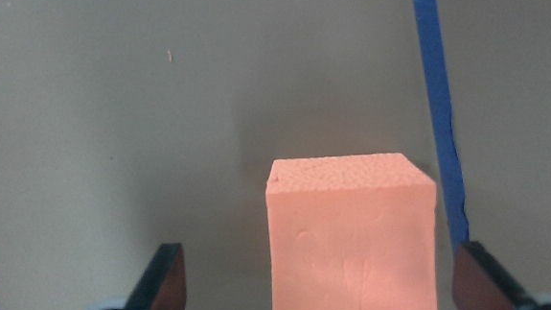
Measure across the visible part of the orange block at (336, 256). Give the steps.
Actual size ≈ 5.7 cm
Endpoints: (271, 260), (435, 252)
Apparent size = √((435 - 271)² + (260 - 252)²) = 164 px
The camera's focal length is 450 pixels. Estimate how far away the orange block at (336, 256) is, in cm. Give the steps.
Distance = focal length × actual size / apparent size = 450 × 5.7 / 164 = 15.6 cm
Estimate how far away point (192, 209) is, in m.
0.218
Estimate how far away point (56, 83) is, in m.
0.210
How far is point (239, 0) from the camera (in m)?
0.201
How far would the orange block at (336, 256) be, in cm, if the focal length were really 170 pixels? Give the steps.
Distance = focal length × actual size / apparent size = 170 × 5.7 / 164 = 5.9 cm
